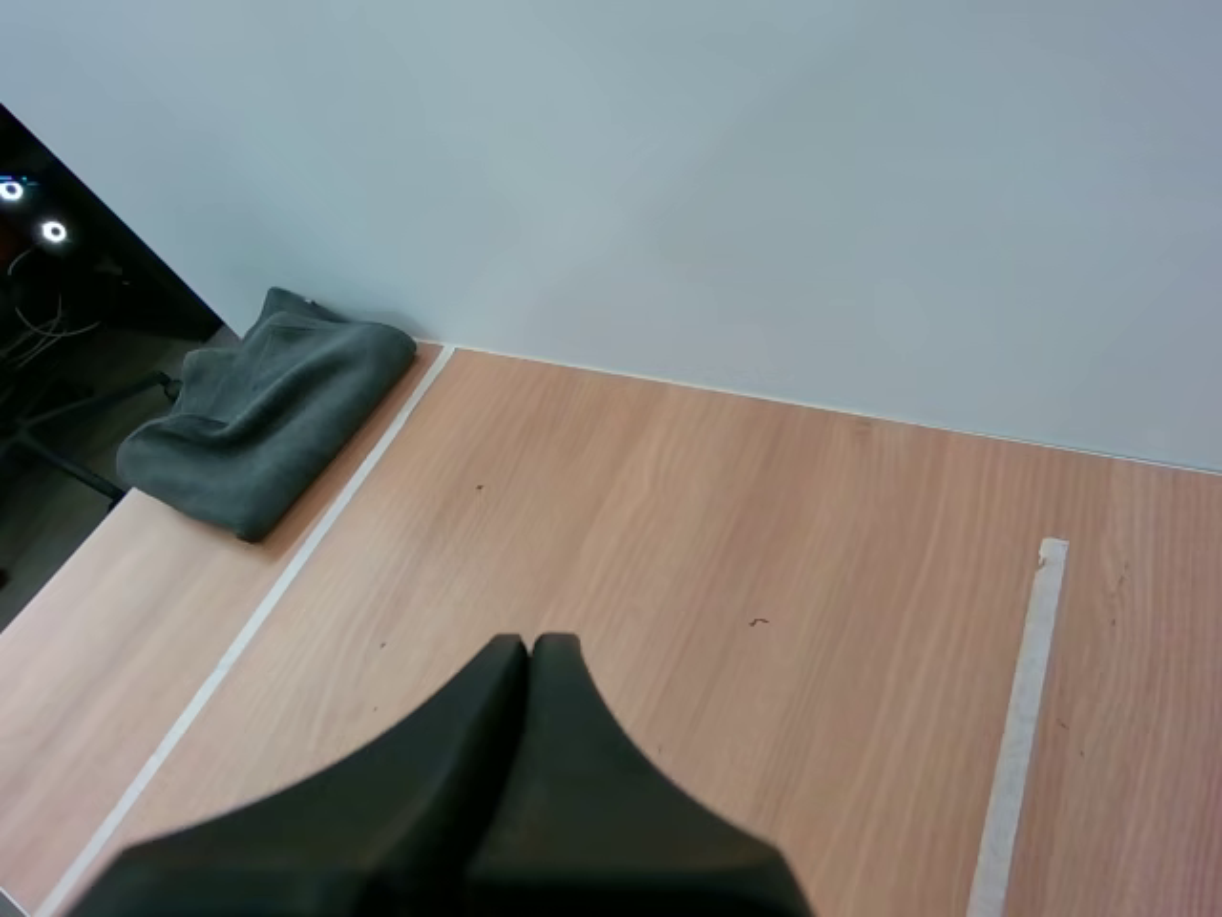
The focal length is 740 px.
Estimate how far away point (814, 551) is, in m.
0.413
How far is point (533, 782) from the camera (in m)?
0.069
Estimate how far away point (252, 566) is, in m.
0.526
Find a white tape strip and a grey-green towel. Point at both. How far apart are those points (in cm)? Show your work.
White tape strip: at (340, 501), depth ≈ 54.0 cm
Grey-green towel: at (264, 411), depth ≈ 57.4 cm
Difference across the image ≈ 10.0 cm
Depth difference = 57.4 − 54.0 = 3.4 cm
Distance = √(difference across the image² + depth difference²) = √(10.0² + 3.4²) = 10.6 cm
